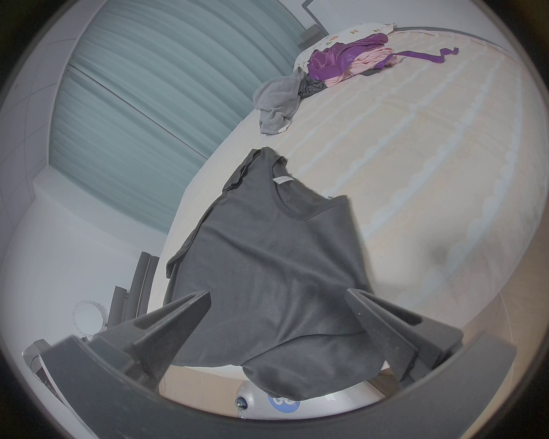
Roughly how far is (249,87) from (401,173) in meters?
1.607

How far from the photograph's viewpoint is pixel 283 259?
18.3cm

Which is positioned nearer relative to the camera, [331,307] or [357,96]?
[331,307]

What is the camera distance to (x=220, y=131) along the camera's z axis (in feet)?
4.475

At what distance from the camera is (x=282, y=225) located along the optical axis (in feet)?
0.703

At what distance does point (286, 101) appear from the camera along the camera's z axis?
15.25 inches

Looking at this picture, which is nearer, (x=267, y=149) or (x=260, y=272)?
(x=260, y=272)

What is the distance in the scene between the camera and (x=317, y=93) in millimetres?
375

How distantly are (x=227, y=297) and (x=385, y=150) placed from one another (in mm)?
313

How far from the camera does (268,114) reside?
36.7 cm

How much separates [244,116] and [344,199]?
159.2 cm

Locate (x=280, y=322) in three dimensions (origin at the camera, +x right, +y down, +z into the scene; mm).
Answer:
(7, 111, 141)

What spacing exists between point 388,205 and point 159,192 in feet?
7.572

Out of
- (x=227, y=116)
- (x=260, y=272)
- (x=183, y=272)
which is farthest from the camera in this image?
(x=227, y=116)

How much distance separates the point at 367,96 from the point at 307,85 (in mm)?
270

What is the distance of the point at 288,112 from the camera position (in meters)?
0.395

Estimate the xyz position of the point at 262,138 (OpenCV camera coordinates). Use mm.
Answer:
(-41, -278, 466)

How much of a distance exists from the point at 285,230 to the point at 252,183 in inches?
7.00

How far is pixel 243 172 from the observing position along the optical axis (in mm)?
389

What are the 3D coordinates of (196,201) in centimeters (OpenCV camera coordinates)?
(-39.2, -9.6, 70.0)

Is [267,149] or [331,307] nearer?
[331,307]

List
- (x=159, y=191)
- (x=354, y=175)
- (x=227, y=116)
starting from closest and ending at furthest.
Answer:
(x=354, y=175)
(x=227, y=116)
(x=159, y=191)

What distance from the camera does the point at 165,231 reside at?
2.212 metres
